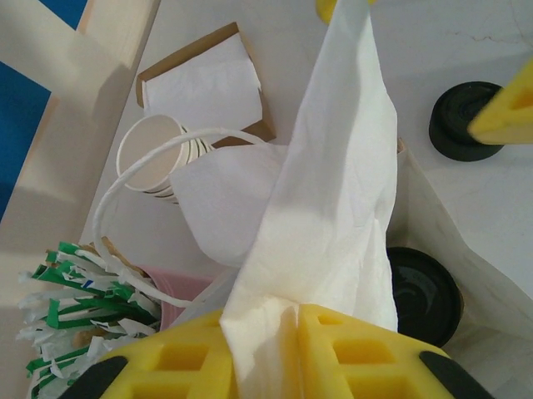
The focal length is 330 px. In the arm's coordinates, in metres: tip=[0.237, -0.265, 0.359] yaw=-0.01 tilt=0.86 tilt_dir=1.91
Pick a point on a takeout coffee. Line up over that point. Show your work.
Takeout coffee: pixel (423, 297)
Where the gripper would land: (379, 315)
Gap right in the image ≈ 0.047 m
Gap up in the image ≈ 0.013 m
Image right, in the arm's axes = (cos(yaw), sin(yaw)) = (cos(-0.01), sin(-0.01)) = (1.000, -0.010)
Image up, in the arm's axes = (-sin(yaw), cos(yaw)) = (0.010, 1.000)
Move = gap right × image right + gap up × image up = 0.047 × (1.000, -0.010) + 0.013 × (0.010, 1.000) = (0.047, 0.013) m
Target = tip + move = (0.237, -0.265) + (0.047, 0.013) = (0.284, -0.252) m
Distance to move = √(0.047² + 0.013²) = 0.049 m
Lined up to begin with (within 0.02 m)? 0.049 ≥ 0.02, so no
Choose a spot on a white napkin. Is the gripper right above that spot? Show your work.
White napkin: pixel (325, 191)
Where the gripper would land: (379, 315)
Gap right in the image ≈ 0.020 m (as if seen from straight overhead; perspective puts the point's pixel left of the landing spot)
Gap up in the image ≈ 0.034 m
Image right, in the arm's axes = (cos(yaw), sin(yaw)) = (cos(-0.01), sin(-0.01)) = (1.000, -0.010)
Image up, in the arm's axes = (-sin(yaw), cos(yaw)) = (0.010, 1.000)
Move = gap right × image right + gap up × image up = 0.020 × (1.000, -0.010) + 0.034 × (0.010, 1.000) = (0.020, 0.034) m
Target = tip + move = (0.237, -0.265) + (0.020, 0.034) = (0.257, -0.231) m
Distance to move = √(0.020² + 0.034²) = 0.039 m
Lined up (within 0.02 m)? 0.039 ≥ 0.02, so no
